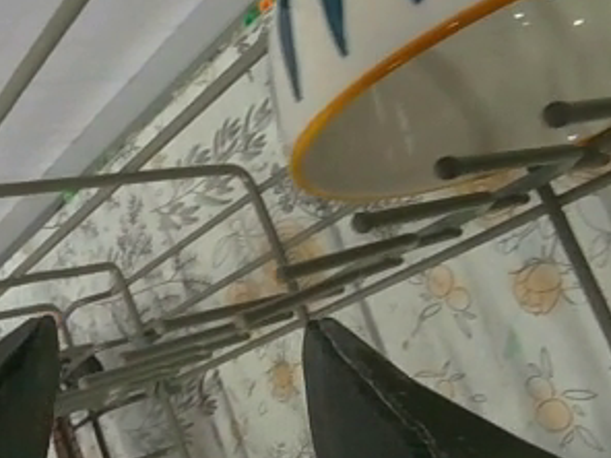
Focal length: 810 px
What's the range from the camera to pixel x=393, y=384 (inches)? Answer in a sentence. The distance from the camera to pixel x=393, y=384 is 4.4 inches.
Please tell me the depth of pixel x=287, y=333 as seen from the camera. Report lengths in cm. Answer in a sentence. The estimated depth of pixel x=287, y=333 from the camera is 36.3 centimeters.
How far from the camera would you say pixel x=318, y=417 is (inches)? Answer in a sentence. The camera sees pixel x=318, y=417 at a depth of 5.4 inches.
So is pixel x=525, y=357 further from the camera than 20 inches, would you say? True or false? False.
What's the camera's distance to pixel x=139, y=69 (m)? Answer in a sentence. From the viewpoint of this photo, pixel x=139, y=69 is 0.441 meters away.
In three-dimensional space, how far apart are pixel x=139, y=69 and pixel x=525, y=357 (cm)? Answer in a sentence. Measured in 3D, the distance from pixel x=139, y=69 to pixel x=525, y=357 is 26.2 centimeters.
